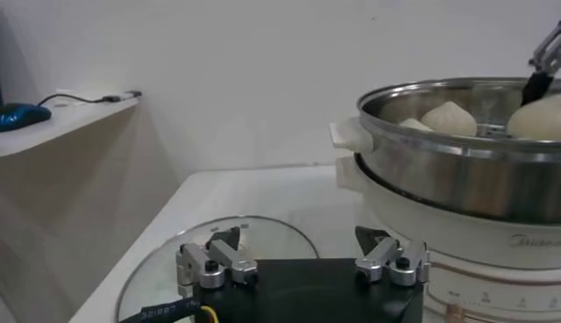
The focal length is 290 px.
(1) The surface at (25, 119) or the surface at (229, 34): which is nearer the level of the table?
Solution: It's the surface at (25, 119).
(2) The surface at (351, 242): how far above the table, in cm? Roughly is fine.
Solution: It's 0 centimeters up.
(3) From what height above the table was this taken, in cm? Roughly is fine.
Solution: It's 32 centimeters up.
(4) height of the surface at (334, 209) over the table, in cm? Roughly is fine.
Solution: Its height is 0 centimeters.
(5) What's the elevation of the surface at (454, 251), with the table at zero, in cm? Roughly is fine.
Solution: Its height is 10 centimeters.
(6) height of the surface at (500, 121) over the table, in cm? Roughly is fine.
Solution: Its height is 16 centimeters.
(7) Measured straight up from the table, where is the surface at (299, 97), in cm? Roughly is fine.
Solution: It's 17 centimeters up.
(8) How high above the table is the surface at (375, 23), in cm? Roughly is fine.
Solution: It's 31 centimeters up.
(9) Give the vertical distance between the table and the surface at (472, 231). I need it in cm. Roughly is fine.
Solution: Its height is 13 centimeters.
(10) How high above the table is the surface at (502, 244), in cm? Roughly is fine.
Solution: It's 13 centimeters up.
